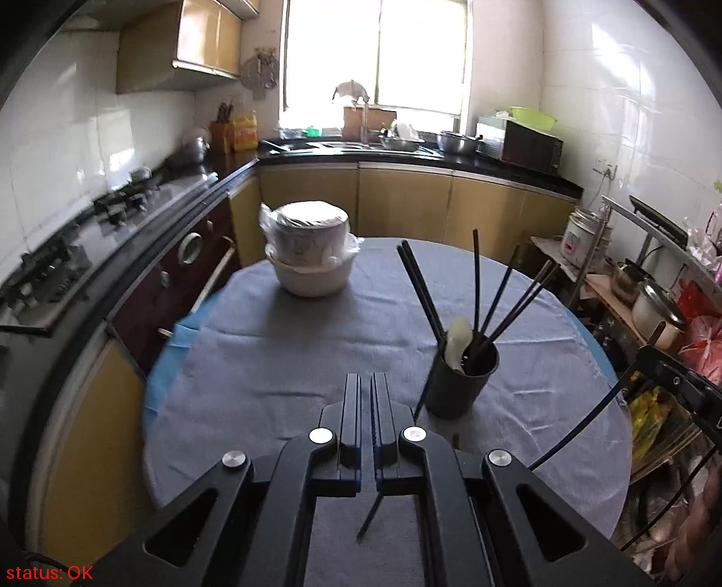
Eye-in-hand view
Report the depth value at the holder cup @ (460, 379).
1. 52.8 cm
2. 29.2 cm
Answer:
2
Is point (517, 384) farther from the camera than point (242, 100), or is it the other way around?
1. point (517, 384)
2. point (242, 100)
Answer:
2
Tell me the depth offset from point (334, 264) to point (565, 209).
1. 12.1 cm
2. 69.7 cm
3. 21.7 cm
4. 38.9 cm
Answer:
2
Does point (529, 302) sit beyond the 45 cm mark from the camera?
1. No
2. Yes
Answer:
1
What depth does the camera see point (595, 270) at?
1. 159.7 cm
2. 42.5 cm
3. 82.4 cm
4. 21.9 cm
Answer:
3
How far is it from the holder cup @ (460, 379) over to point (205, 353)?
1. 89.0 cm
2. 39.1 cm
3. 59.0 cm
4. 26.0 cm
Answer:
2
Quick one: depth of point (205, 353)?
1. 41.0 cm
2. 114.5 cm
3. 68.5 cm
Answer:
1
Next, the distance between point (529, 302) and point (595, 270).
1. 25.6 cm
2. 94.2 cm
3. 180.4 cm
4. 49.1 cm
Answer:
2
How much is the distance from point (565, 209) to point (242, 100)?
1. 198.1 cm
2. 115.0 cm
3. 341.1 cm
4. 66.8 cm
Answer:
1
